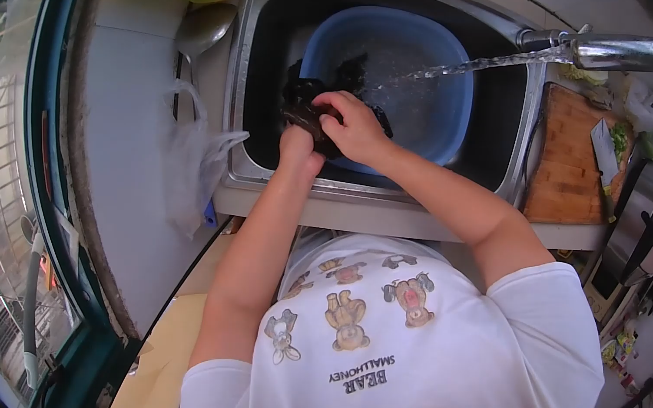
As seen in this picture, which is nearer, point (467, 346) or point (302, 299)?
point (467, 346)

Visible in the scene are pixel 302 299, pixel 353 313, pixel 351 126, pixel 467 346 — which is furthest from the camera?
pixel 351 126

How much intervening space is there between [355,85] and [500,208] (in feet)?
1.19

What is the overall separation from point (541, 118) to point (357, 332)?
45.4 cm

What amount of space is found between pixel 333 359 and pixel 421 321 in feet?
0.29

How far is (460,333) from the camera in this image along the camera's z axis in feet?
0.62

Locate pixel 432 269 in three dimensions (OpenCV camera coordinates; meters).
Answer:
(0.110, 0.070, 0.259)

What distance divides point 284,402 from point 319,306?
107mm

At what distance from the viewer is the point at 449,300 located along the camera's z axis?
0.22 m

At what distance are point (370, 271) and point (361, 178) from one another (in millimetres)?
215

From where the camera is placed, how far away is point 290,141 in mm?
360

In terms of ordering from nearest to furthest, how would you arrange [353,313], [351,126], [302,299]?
1. [353,313]
2. [302,299]
3. [351,126]

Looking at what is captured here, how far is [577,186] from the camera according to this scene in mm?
373

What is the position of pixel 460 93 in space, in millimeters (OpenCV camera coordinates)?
(256, -215, 438)

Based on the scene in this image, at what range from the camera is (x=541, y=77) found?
31.6 centimetres

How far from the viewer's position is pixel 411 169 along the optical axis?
332 mm

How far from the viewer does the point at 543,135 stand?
356 millimetres

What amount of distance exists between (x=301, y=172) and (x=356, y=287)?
173 millimetres

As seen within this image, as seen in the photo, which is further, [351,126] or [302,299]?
[351,126]

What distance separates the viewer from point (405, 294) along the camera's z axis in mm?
239

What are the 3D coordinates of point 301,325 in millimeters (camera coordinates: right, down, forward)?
(-26, 116, 238)

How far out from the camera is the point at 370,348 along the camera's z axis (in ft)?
0.68
